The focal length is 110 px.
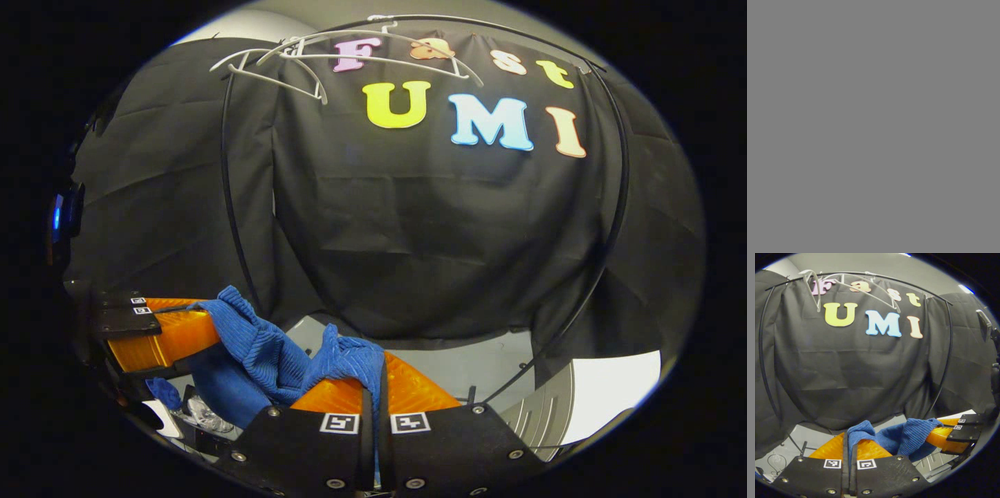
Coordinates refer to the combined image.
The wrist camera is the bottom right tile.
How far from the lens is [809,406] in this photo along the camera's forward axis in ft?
1.949

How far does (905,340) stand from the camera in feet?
2.172

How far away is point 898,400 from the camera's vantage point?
772 millimetres

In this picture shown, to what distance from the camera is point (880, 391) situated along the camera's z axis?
2.251 ft

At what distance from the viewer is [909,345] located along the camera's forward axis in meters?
0.674

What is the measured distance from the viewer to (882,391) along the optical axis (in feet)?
2.263

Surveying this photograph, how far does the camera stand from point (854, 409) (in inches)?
27.00

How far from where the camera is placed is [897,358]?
663 millimetres
